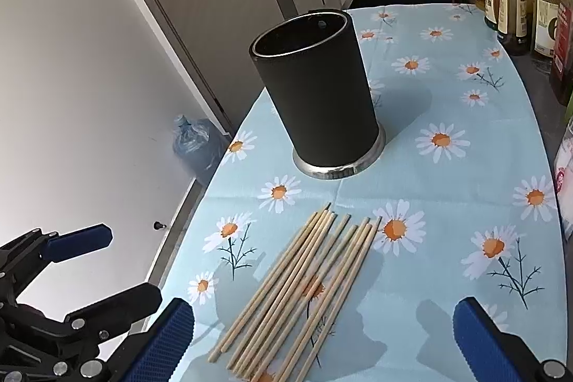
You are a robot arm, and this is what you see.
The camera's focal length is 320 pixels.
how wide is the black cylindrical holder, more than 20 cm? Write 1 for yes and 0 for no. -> 0
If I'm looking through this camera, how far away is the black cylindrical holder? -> The camera is 26.4 cm from the black cylindrical holder.
